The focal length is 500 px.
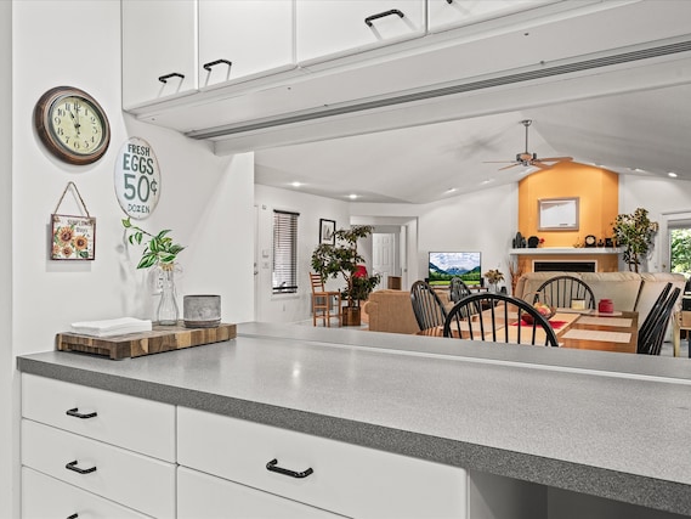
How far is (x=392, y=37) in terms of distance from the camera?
47.2 inches

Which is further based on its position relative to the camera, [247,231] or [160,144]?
[247,231]

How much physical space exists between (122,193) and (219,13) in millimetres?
702

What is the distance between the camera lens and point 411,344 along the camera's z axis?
5.44ft

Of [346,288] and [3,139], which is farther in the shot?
[346,288]

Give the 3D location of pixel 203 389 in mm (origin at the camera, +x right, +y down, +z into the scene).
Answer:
(-309, 282, 1086)

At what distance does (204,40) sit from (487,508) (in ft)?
4.86

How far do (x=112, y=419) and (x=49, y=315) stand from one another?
532mm

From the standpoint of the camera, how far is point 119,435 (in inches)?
48.0

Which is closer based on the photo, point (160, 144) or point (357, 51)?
point (357, 51)

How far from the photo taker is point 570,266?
34.9 ft

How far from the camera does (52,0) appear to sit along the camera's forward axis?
160 centimetres

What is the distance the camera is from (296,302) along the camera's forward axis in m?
9.02

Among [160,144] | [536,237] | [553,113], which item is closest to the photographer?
[160,144]

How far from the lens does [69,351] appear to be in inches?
61.0

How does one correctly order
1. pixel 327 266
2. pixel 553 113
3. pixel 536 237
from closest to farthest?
pixel 553 113 < pixel 327 266 < pixel 536 237

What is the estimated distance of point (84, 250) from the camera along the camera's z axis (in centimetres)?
165

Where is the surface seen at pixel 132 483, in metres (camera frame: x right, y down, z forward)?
(-0.51, 0.53, 1.19)

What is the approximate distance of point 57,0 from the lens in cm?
161

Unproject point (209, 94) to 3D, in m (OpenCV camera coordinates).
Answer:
(-0.43, -0.53, 1.59)

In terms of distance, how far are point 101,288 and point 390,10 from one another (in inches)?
50.3

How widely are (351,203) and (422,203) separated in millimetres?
1760

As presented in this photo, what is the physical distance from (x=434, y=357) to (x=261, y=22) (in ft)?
3.56
